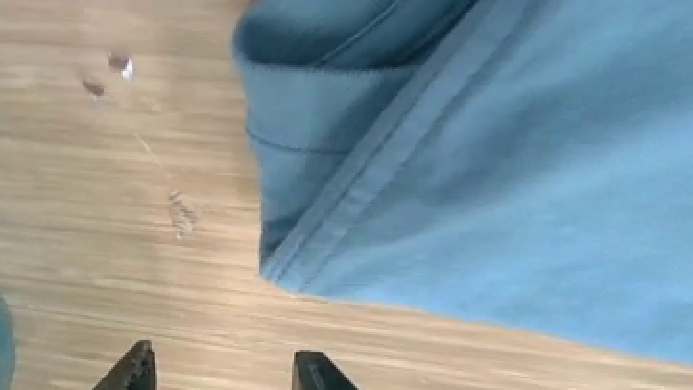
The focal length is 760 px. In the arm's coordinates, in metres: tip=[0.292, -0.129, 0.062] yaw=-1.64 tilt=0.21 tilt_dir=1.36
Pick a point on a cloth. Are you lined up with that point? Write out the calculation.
Cloth: at (553, 77)
Going straight down, the gripper lands at: (269, 202)
Gap right in the image ~ 0.051 m
Gap up in the image ~ 0.046 m
Image right, in the arm's axes = (cos(yaw), sin(yaw)) = (cos(-1.64), sin(-1.64)) = (-0.069, -0.998)
Image up, in the arm's axes = (-sin(yaw), cos(yaw)) = (0.998, -0.069)
Move = gap right * image right + gap up * image up = 0.051 * (-0.069, -0.998) + 0.046 * (0.998, -0.069) = (0.042, -0.054) m
New position = tip + move = (0.292, -0.129) + (0.042, -0.054) = (0.334, -0.183) m
Length of the move = sqrt(0.042**2 + (-0.054)**2) = 0.068 m
Lined up (within 0.02 m)? 0.068 >= 0.02, so no
